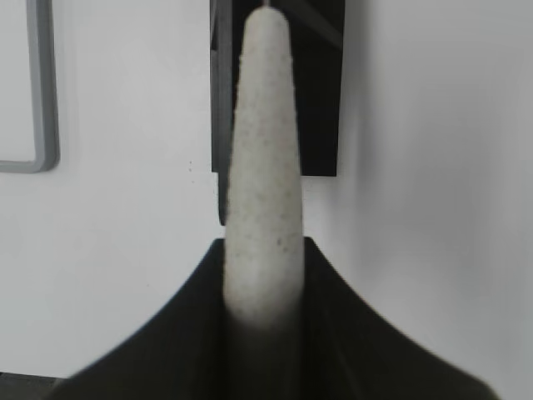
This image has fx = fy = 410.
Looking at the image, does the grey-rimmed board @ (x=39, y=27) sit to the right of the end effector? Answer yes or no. No
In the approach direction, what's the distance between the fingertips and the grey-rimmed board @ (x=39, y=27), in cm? ~16.9 cm
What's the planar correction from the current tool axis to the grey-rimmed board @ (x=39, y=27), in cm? 13.2 cm left / 5.7 cm up
